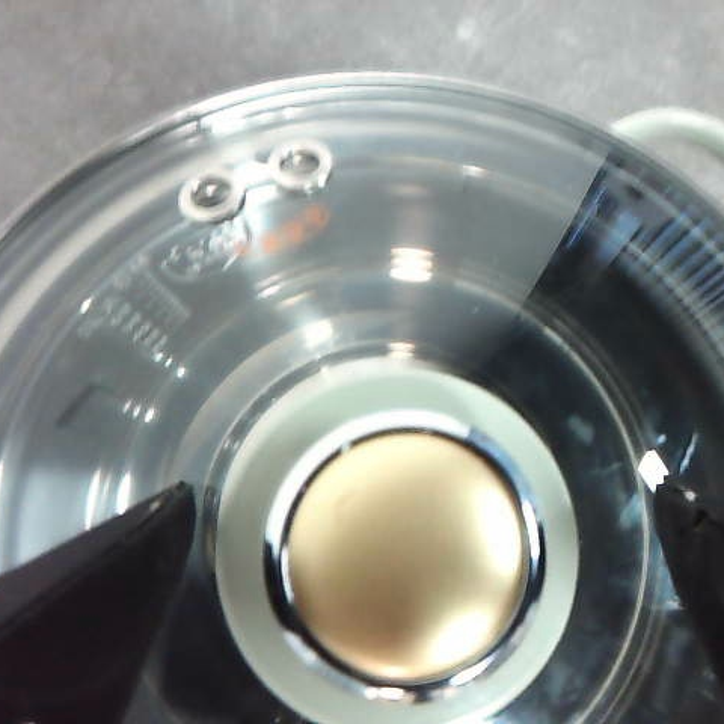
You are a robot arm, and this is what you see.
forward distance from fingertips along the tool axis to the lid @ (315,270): 8.1 cm
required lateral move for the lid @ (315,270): left
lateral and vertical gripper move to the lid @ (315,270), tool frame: left 3.2 cm, then up 2.7 cm
